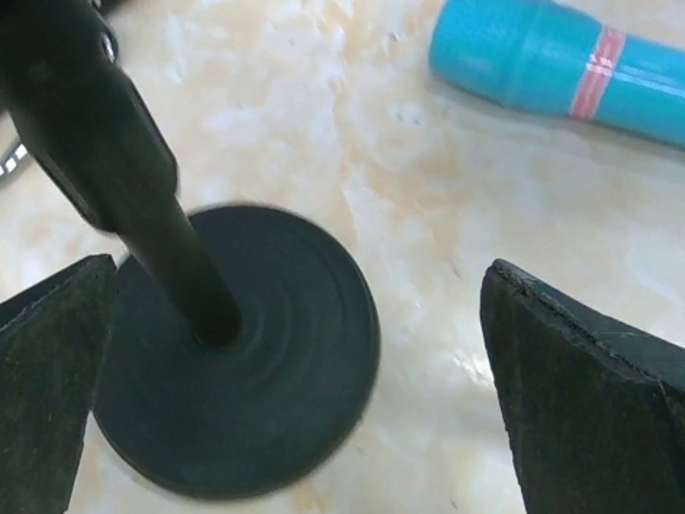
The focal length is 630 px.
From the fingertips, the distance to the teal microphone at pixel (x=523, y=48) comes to fifteen centimetres.
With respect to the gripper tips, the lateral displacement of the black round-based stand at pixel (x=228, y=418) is two centimetres left.
